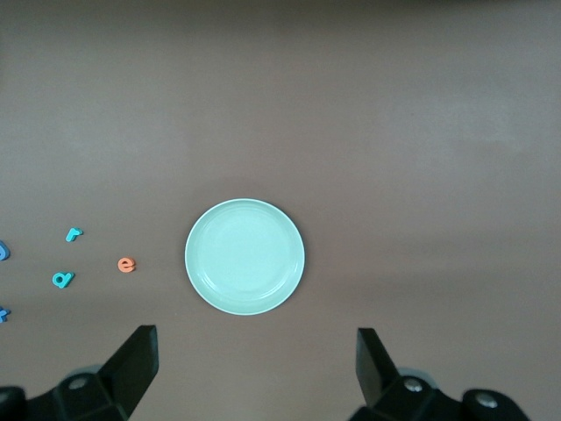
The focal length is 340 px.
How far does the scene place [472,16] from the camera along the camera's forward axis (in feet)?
1.806

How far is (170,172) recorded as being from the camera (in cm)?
56.9

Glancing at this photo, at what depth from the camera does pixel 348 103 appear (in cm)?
56.2

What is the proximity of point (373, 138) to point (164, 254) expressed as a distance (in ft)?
1.342

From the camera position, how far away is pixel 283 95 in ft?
1.833

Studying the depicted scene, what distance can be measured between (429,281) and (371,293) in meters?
0.106

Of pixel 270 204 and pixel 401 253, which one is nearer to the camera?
pixel 270 204

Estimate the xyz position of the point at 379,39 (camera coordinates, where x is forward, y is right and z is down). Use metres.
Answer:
(0.552, 0.158, -0.282)

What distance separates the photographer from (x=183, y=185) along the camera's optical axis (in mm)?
572

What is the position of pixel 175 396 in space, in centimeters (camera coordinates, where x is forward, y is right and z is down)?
(61.5, -19.5, 33.7)

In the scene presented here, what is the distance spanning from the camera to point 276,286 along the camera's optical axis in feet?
1.928

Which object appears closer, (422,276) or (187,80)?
(187,80)

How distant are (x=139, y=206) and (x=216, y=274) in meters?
0.174

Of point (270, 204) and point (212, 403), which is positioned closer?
point (270, 204)

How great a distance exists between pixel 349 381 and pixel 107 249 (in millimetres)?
492

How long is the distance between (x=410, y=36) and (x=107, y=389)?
62.2cm

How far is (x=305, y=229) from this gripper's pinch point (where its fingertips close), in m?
0.425

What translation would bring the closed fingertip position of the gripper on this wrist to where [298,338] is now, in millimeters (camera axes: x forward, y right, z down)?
(442, 39, 166)

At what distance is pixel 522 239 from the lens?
59.1cm

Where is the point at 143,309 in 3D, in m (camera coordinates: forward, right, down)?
(0.596, -0.246, 0.172)

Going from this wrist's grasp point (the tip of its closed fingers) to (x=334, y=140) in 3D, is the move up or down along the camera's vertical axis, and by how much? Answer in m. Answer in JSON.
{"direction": "up", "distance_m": 0.179}

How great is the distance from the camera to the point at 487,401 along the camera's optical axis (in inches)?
3.70

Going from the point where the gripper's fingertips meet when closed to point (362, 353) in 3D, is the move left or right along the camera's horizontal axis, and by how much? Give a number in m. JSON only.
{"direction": "right", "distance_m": 0.043}

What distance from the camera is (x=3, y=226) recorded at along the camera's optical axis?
574 millimetres

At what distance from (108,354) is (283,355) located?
0.315 m
